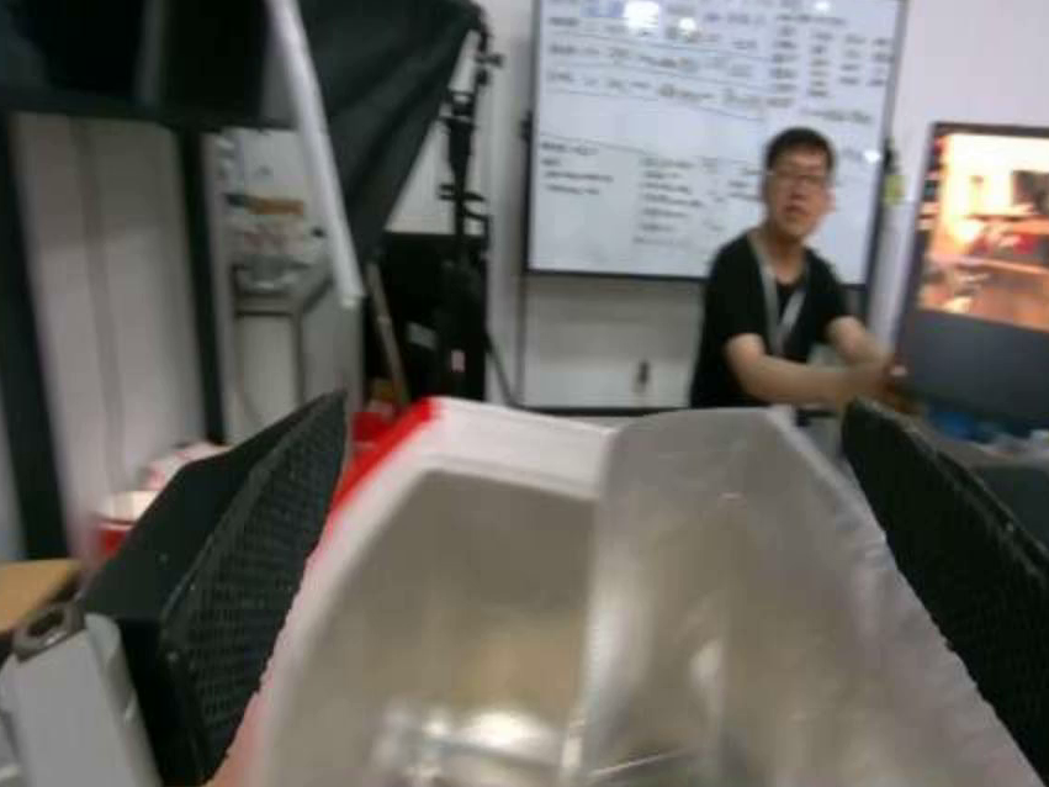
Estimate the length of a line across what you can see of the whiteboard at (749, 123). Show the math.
Actual span ≈ 141.0 cm
Edge pixels: (535, 111), (885, 131)
Span in pixels = √((885 - 535)² + (131 - 111)²) = 351 px
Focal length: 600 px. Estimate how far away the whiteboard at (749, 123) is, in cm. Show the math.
Distance from the camera = focal length × actual span / span in pixels = 600 × 141.0 / 351 = 241.0 cm
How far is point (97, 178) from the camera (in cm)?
84.8
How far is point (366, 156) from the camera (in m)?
1.060
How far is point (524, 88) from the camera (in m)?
2.326
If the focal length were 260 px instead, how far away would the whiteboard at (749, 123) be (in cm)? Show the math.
Distance from the camera = focal length × actual span / span in pixels = 260 × 141.0 / 351 = 104.4 cm
